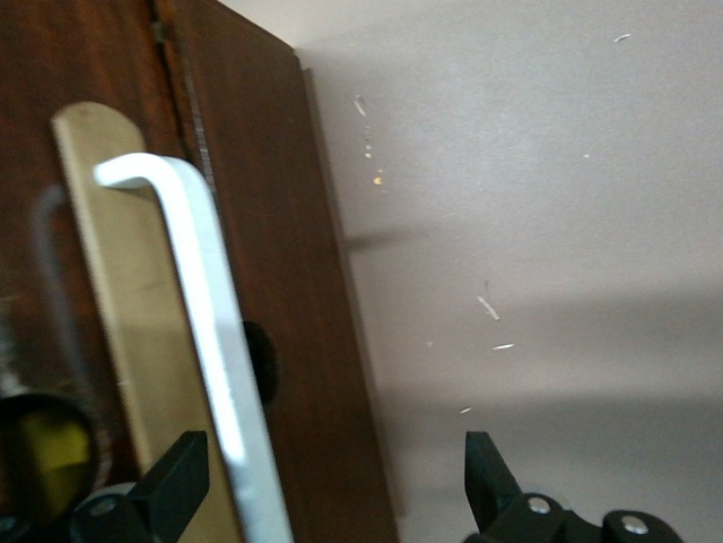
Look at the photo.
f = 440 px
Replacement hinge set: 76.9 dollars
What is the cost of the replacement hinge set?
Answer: 76.9 dollars
How far does the camera sit from the spot at pixel (76, 201) in centimeters?
Answer: ~12.9 centimetres
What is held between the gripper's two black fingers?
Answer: The gripper doesn't appear to be holding anything between its fingers.
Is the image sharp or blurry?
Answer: The image is somewhat blurry, especially around the dark wooden surface on the left.
What's the camera depth reading for the handle at (205, 294) in centimeters?
Answer: ~12.9 centimetres
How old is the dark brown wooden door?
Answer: Can't tell from the photo.
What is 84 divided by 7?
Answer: 12
